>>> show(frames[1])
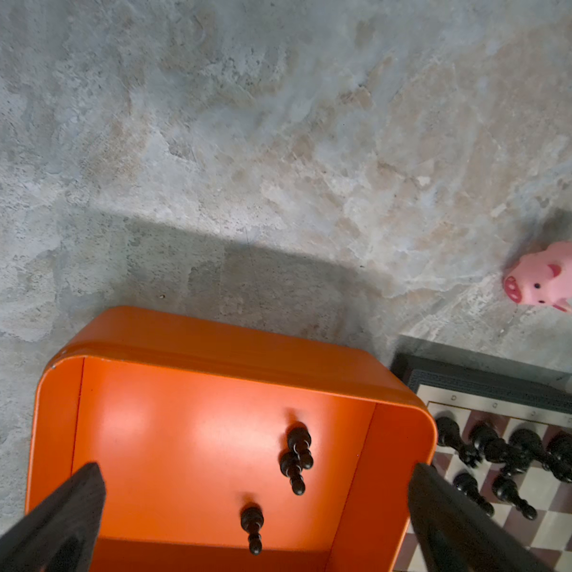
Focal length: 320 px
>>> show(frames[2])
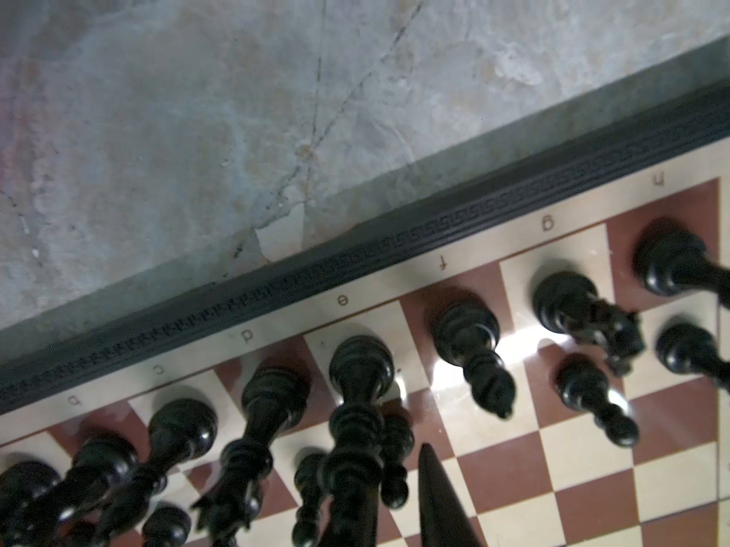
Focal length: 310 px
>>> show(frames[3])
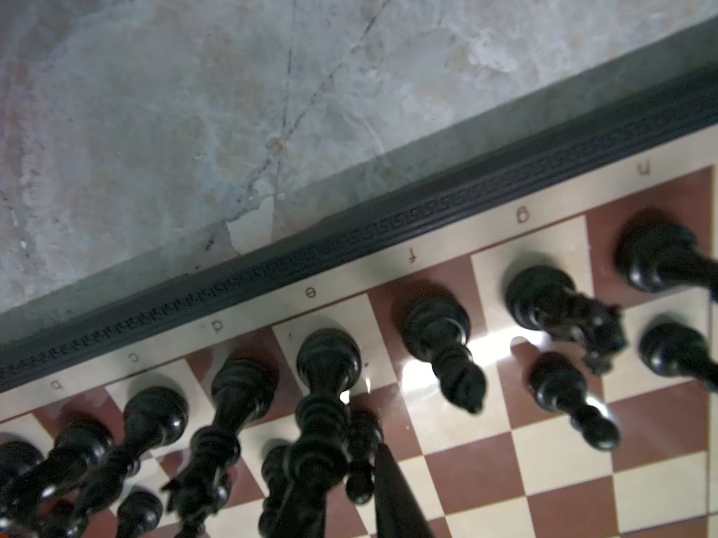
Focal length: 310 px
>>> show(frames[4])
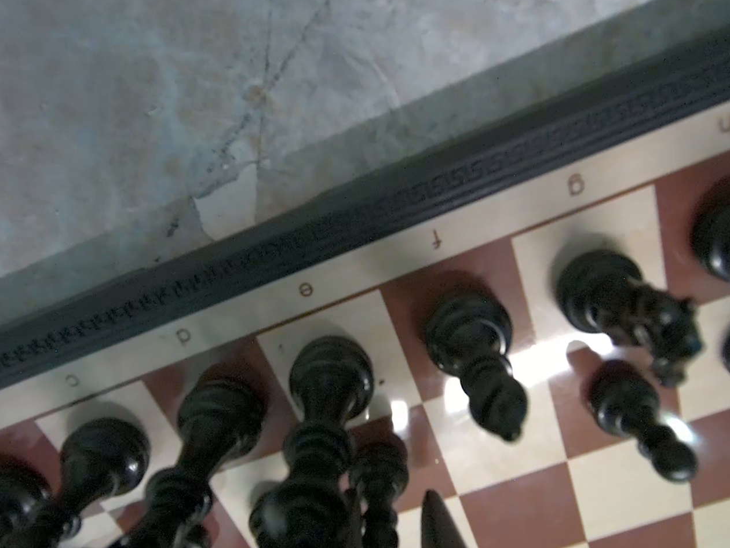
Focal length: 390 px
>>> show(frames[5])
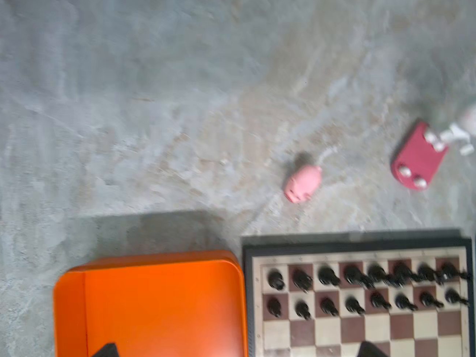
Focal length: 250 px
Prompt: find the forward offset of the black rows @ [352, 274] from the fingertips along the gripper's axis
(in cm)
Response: 16.5 centimeters.

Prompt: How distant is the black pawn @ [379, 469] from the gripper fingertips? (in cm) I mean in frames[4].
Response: 0.9 centimeters.

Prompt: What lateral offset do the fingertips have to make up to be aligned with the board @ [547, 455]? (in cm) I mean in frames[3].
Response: Right 7.1 centimeters.

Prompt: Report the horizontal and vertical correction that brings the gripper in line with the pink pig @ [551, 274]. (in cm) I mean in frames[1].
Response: Right 17.1 centimeters, up 1.4 centimeters.

